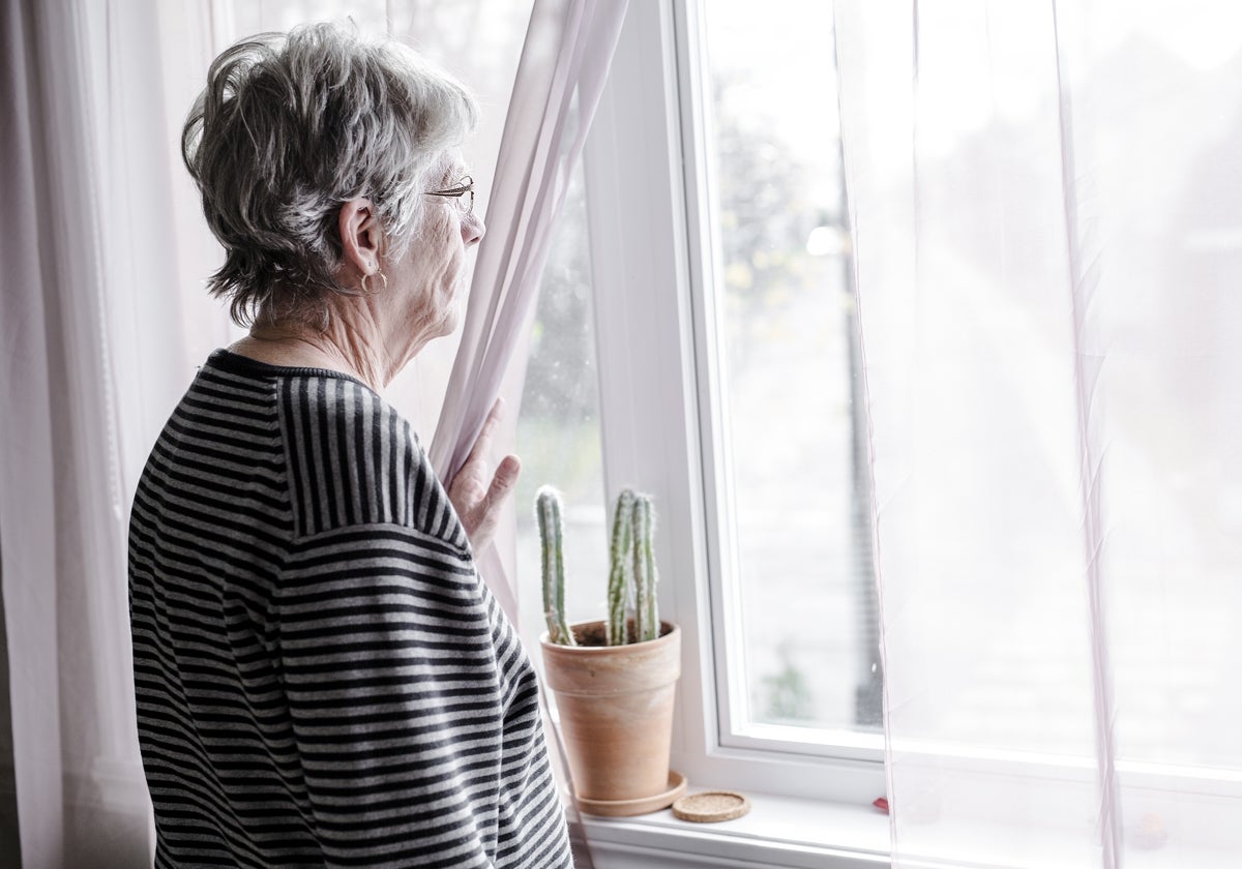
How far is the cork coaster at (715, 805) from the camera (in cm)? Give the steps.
Endpoints: (671, 807), (750, 807)
Real span: about 10.9 cm
Span in pixels = 750 - 671 = 79 px
Focal length: about 1130 px
Distance = focal length * real span / span in pixels = 1130 * 10.9 / 79 = 155.9 cm
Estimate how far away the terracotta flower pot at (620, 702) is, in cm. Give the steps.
Endpoints: (603, 621), (603, 806)
Real span: about 24.9 cm
Span in pixels = 806 - 621 = 185 px
Distance = focal length * real span / span in pixels = 1130 * 24.9 / 185 = 152.1 cm
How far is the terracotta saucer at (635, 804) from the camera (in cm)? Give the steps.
Endpoints: (581, 812), (687, 780)
Real span: about 15.2 cm
Span in pixels = sqrt((687 - 581)^2 + (812 - 780)^2) = 111 px
Distance = focal length * real span / span in pixels = 1130 * 15.2 / 111 = 154.7 cm
